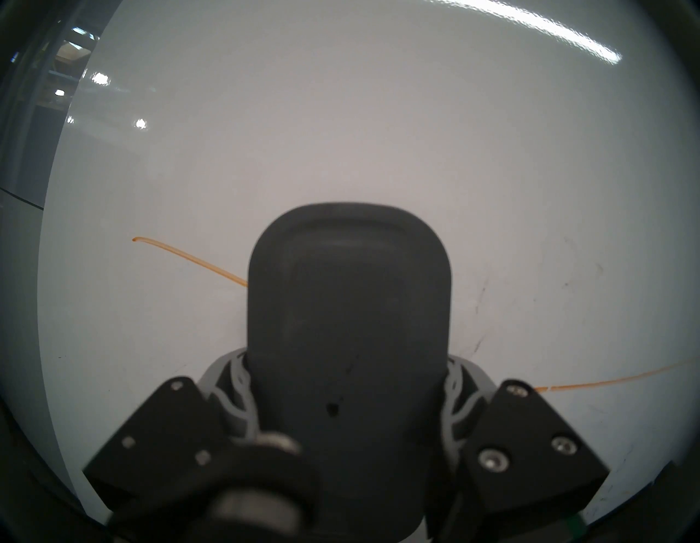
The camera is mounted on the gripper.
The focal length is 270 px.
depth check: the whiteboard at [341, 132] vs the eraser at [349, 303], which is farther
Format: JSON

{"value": "whiteboard"}

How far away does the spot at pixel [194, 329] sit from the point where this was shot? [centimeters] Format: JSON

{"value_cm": 20.2}

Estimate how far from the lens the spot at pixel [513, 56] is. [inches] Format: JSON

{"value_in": 7.5}

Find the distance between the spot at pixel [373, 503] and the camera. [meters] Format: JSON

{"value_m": 0.097}

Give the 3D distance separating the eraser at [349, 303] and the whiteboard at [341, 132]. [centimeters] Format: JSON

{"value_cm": 15.2}

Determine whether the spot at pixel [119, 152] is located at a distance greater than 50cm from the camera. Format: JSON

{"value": false}

